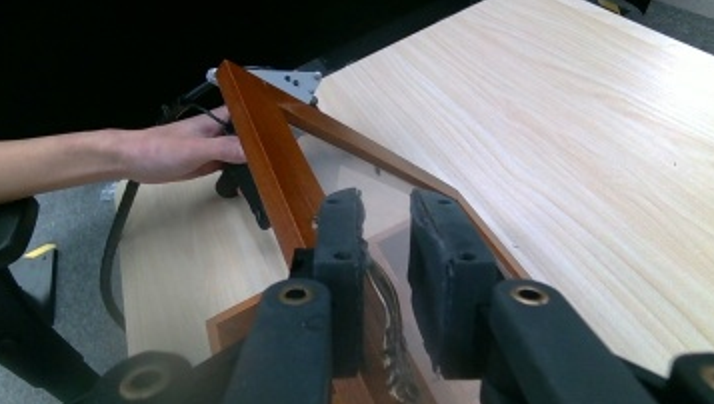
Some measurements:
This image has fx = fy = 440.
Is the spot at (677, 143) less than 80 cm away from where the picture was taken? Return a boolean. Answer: True
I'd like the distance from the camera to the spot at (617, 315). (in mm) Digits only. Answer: 297
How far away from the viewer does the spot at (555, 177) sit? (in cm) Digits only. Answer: 37.7
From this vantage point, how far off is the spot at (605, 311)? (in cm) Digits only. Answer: 30.1
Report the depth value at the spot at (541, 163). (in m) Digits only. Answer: 0.390
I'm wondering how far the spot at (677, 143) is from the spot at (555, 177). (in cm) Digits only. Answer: 10.4
